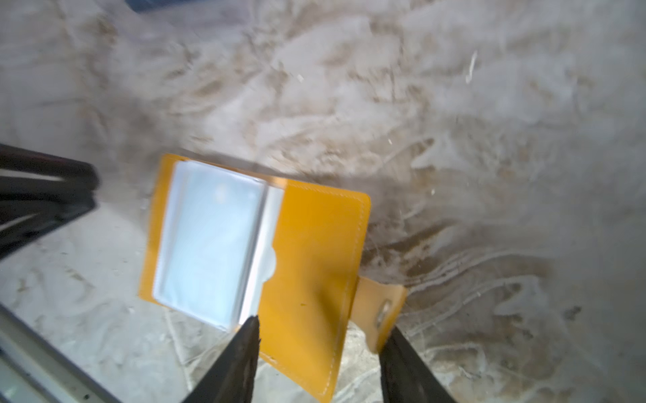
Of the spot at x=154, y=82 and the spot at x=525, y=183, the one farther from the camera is the spot at x=154, y=82.
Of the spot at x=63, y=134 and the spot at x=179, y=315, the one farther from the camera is the spot at x=63, y=134.
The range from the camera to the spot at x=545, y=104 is 13.5 cm.
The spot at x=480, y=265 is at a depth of 13.5 cm.
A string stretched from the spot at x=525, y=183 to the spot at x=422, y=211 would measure 6.0 cm.
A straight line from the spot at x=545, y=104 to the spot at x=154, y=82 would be 27.6 cm long.
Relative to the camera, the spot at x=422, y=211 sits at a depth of 14.3 cm.
